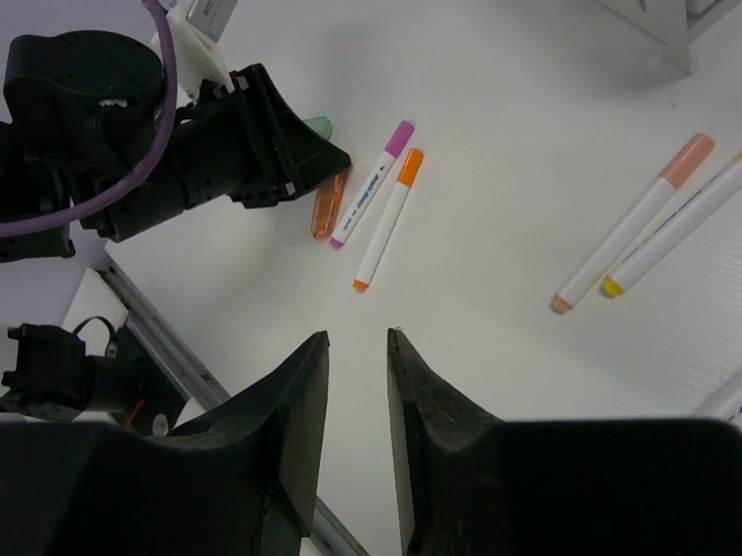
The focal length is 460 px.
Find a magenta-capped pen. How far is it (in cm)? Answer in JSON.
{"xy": [398, 141], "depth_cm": 38.0}
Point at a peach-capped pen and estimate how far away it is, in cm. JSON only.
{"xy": [699, 147], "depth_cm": 24.6}
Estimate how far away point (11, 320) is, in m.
0.687
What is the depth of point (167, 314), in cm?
55.0
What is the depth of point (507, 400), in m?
0.281
